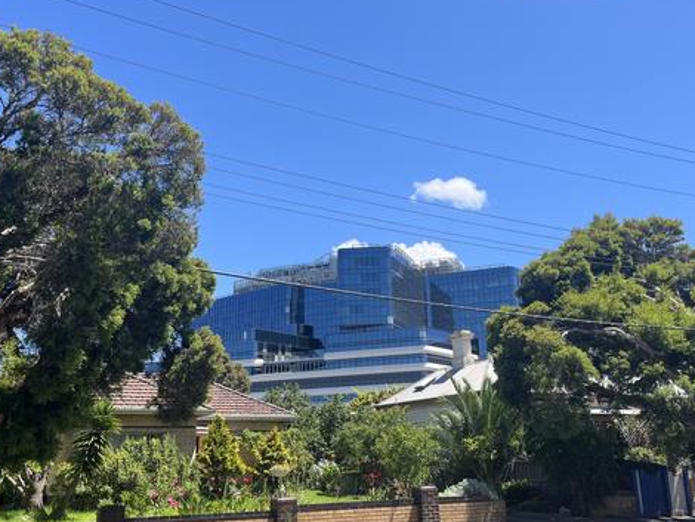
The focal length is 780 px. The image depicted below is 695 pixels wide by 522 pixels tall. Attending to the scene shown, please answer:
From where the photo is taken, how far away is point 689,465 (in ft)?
86.6

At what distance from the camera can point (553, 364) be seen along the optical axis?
20.4 m

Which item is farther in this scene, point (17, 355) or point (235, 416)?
point (235, 416)

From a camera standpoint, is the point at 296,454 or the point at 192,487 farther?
the point at 296,454

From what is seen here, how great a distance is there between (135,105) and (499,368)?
44.0 feet

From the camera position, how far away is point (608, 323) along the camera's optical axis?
21795mm

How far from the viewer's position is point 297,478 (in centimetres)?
2407

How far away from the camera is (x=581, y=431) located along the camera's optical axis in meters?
22.5

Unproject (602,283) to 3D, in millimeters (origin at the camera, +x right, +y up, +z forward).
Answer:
(7955, -690, 24266)

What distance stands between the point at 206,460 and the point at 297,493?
2952mm

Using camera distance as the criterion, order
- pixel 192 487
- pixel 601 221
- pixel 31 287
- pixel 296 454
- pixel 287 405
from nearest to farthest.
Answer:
1. pixel 31 287
2. pixel 192 487
3. pixel 296 454
4. pixel 601 221
5. pixel 287 405

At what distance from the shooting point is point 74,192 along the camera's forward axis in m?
12.6

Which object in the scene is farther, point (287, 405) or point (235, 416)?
point (287, 405)

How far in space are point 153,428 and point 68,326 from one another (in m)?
13.3

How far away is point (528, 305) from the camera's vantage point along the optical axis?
2448 cm

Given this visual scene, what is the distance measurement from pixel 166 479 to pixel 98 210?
7.90 meters

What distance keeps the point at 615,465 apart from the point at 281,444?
1037cm

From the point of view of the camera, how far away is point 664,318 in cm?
2190

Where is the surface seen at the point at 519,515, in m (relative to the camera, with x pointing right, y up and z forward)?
(5.25, -7.75, 23.81)

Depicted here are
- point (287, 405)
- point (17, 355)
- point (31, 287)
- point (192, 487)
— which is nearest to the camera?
point (31, 287)

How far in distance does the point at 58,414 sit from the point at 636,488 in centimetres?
1929

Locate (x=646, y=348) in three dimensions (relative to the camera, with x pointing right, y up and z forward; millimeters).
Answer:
(8391, -2443, 21848)

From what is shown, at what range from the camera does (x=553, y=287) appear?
24.9 meters
